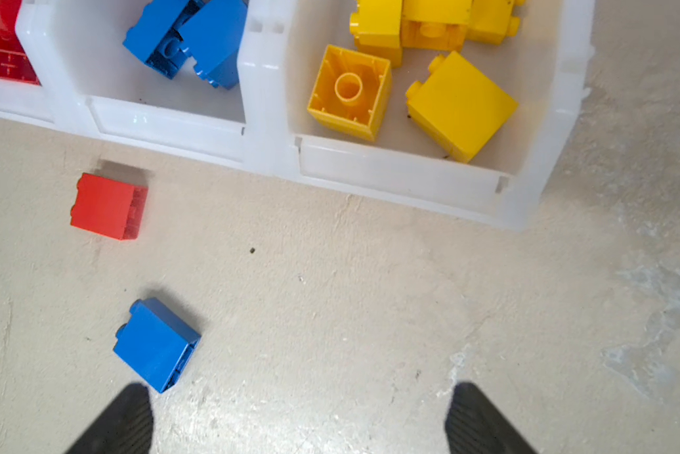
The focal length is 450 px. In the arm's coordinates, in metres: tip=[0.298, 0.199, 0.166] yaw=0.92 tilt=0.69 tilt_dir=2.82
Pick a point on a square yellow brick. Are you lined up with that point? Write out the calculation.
Square yellow brick: pixel (462, 108)
Going straight down, the gripper lands at: (368, 312)
Error right in the image ≈ 0.051 m
Error up in the image ≈ 0.092 m
Image right, in the arm's axes = (cos(yaw), sin(yaw)) = (cos(0.92), sin(0.92)) = (0.606, 0.796)
Image up, in the arm's axes = (-sin(yaw), cos(yaw)) = (-0.796, 0.606)
Move = error right × image right + error up × image up = 0.051 × (0.606, 0.796) + 0.092 × (-0.796, 0.606) = (-0.042, 0.096) m
Goal = tip + move = (0.298, 0.199) + (-0.042, 0.096) = (0.256, 0.295) m
Length of the move = √((-0.042)² + 0.096²) = 0.105 m
Lined up (within 0.02 m)? 0.105 ≥ 0.02, so no
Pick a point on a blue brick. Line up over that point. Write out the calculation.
Blue brick: pixel (156, 341)
Going straight down, the gripper lands at: (368, 312)
Error right in the image ≈ -0.118 m
Error up in the image ≈ -0.015 m
Image right, in the arm's axes = (cos(yaw), sin(yaw)) = (cos(0.92), sin(0.92)) = (0.606, 0.796)
Image up, in the arm's axes = (-sin(yaw), cos(yaw)) = (-0.796, 0.606)
Move = error right × image right + error up × image up = -0.118 × (0.606, 0.796) + (-0.015) × (-0.796, 0.606) = (-0.060, -0.103) m
Goal = tip + move = (0.298, 0.199) + (-0.060, -0.103) = (0.238, 0.096) m
Length of the move = √((-0.060)² + (-0.103)²) = 0.119 m
Lined up before moving (within 0.02 m)? 0.119 ≥ 0.02, so no
